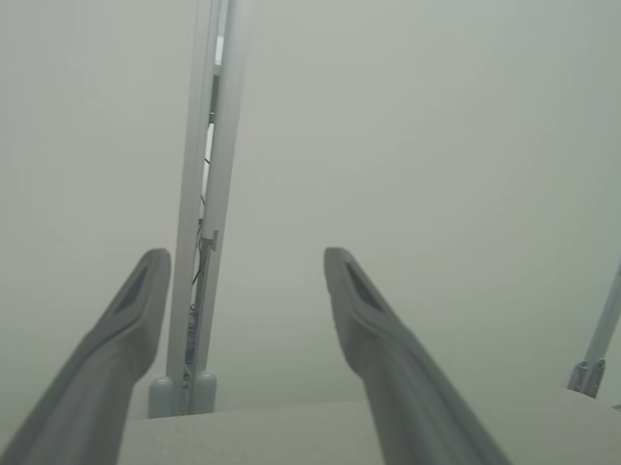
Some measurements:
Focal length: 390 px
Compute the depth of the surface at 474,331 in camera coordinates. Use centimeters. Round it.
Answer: about 93 centimeters
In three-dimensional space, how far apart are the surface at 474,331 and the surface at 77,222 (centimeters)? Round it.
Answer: about 83 centimeters
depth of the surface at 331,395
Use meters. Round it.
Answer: about 0.83 meters
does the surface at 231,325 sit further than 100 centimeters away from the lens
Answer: no
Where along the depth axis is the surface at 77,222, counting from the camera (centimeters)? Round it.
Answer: about 53 centimeters
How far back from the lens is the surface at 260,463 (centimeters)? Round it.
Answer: about 36 centimeters
